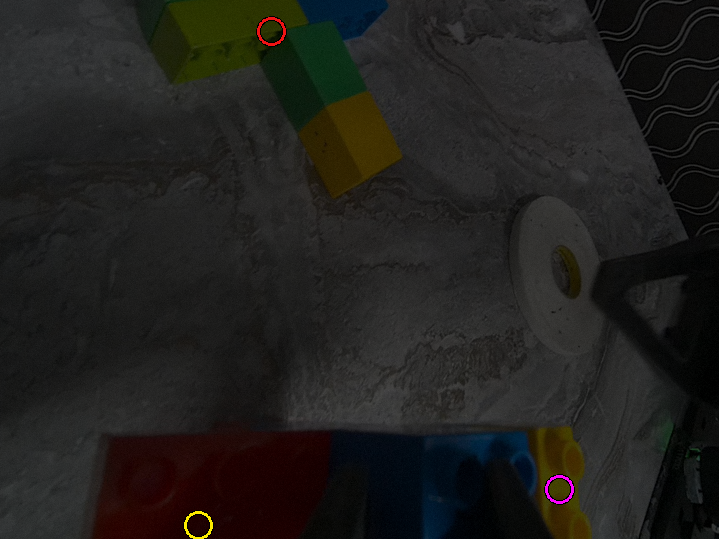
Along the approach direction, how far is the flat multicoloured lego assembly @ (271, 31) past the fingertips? 6.9 in or so.
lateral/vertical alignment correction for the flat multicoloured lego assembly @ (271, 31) Jog 2.9 in to the left and 2.6 in up.
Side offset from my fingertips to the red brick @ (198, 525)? 1.9 in to the left.
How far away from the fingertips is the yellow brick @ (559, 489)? It's 1.8 in.
